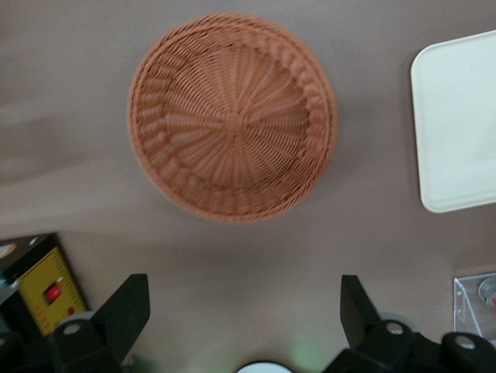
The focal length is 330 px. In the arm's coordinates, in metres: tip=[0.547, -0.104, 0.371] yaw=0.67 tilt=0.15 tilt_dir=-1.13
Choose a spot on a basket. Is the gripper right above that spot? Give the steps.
Basket: at (232, 119)
Where the gripper would land: (270, 137)
Offset right in the image ≈ -0.056 m
Offset up in the image ≈ 0.028 m
Image right, in the arm's axes = (cos(yaw), sin(yaw)) = (cos(0.67), sin(0.67)) = (0.784, 0.621)
Image up, in the arm's axes = (-sin(yaw), cos(yaw)) = (-0.621, 0.784)
Move = offset right · image right + offset up · image up = -0.056 · (0.784, 0.621) + 0.028 · (-0.621, 0.784) = (-0.061, -0.013) m
Target = tip + move = (0.547, -0.104) + (-0.061, -0.013) = (0.486, -0.117) m
Length of the move = √((-0.061)² + (-0.013)²) = 0.062 m
Lined up (within 0.02 m)? 0.062 ≥ 0.02, so no
